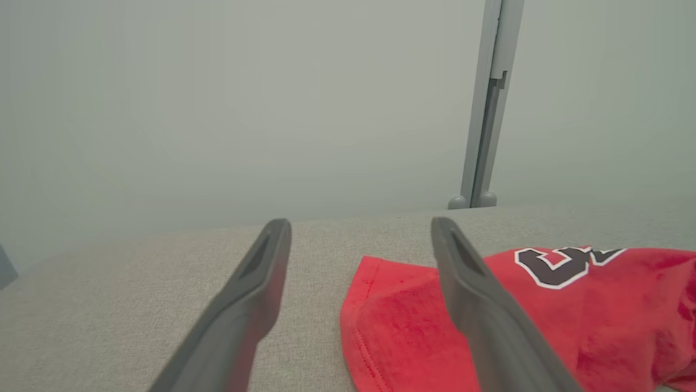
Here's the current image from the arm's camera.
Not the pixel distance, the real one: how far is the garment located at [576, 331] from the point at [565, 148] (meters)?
0.659 metres

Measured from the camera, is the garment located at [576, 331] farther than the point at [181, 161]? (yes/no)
No

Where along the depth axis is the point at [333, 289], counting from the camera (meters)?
0.322 metres

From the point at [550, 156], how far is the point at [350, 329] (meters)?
0.700 metres

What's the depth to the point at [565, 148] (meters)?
0.752 metres

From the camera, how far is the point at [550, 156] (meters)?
0.759 metres

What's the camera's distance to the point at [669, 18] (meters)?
0.642 metres

